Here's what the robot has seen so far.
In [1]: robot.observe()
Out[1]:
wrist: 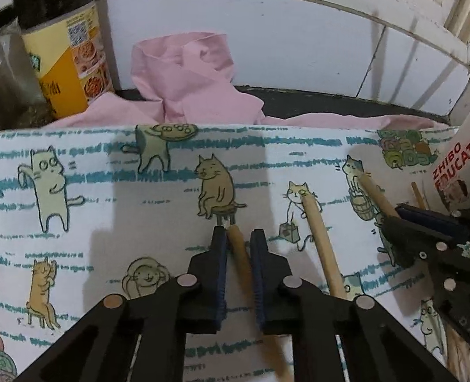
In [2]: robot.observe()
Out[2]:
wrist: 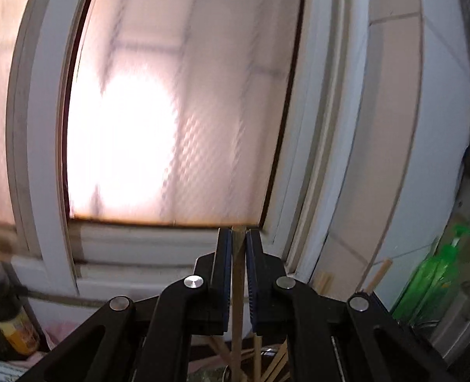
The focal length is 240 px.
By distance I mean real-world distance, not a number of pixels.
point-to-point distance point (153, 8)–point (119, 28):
54 mm
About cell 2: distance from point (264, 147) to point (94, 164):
257 mm
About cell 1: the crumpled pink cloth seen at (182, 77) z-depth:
145 mm
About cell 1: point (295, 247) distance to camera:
133 mm
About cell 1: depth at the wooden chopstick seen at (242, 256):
125 mm
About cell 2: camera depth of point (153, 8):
240 mm
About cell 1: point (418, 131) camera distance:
191 mm
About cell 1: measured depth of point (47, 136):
99 mm
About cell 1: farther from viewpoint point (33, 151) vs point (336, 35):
point (336, 35)
